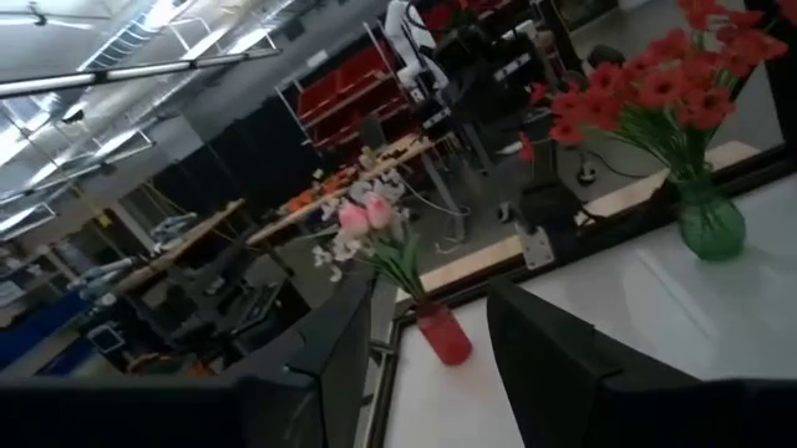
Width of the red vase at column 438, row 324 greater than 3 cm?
Yep.
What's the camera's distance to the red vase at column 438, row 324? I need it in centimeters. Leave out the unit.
64.3
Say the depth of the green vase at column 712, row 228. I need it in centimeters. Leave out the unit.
52.6
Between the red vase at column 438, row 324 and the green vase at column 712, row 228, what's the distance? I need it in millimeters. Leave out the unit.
400
